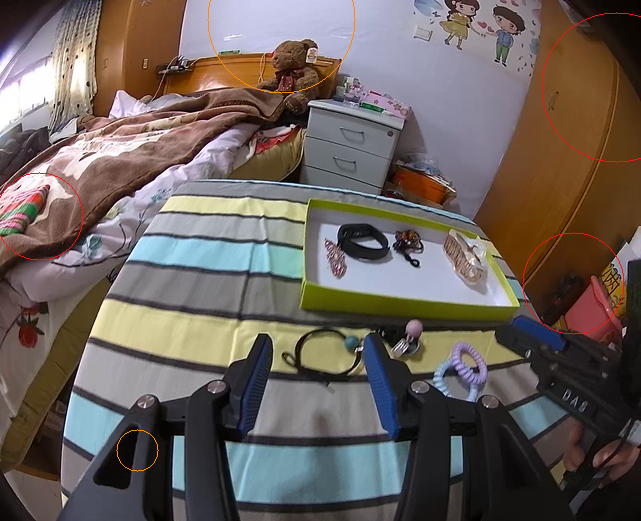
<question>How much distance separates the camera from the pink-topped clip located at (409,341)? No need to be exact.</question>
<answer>20cm</answer>
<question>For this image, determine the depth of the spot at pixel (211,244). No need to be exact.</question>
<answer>26cm</answer>
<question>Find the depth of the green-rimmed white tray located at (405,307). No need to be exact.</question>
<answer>22cm</answer>
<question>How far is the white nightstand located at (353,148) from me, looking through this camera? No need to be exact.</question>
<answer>93cm</answer>
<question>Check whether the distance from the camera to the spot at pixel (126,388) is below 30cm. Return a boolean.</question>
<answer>true</answer>
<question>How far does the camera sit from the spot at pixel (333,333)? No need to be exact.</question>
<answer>21cm</answer>
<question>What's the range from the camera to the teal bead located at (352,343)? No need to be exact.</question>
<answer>20cm</answer>
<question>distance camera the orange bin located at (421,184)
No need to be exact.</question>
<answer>113cm</answer>
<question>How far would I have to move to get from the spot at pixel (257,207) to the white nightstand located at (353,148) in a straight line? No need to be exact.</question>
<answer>78cm</answer>
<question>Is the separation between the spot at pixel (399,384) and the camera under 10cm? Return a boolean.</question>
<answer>true</answer>
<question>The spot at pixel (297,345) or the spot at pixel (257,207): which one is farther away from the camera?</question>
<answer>the spot at pixel (257,207)</answer>
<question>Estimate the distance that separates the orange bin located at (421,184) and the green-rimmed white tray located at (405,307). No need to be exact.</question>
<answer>113cm</answer>
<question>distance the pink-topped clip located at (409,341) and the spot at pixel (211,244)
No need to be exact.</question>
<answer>23cm</answer>
